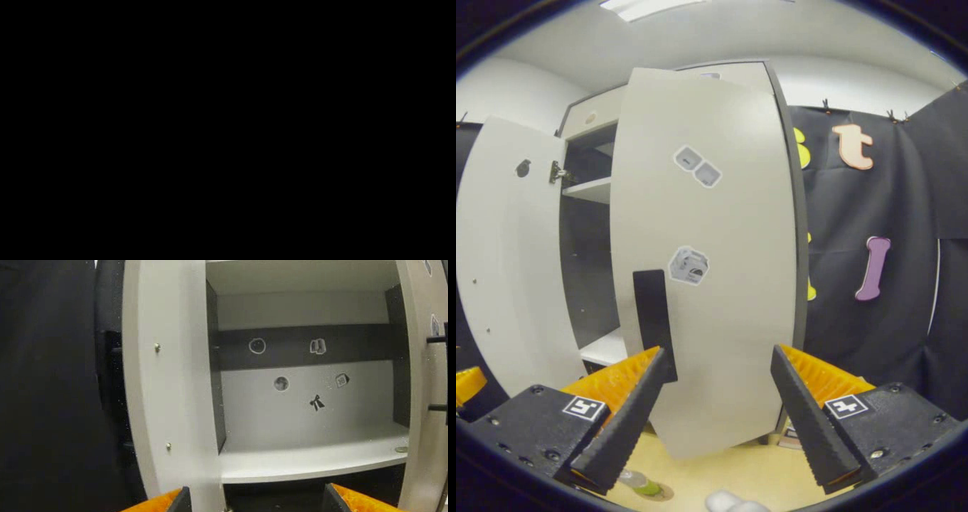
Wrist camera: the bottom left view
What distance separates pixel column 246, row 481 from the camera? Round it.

Approx. 43 cm

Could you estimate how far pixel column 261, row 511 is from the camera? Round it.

Approx. 59 cm

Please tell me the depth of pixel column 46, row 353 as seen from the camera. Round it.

Approx. 74 cm

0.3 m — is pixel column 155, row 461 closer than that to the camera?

Yes

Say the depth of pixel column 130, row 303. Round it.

Approx. 19 cm

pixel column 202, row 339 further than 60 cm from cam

No

